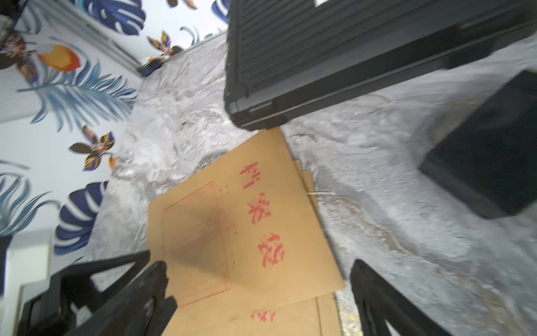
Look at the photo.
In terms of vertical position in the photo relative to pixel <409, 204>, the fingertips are further down.
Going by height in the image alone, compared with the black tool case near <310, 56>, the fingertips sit lower.
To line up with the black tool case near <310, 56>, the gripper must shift right.
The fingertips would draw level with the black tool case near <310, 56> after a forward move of 21.8 centimeters.
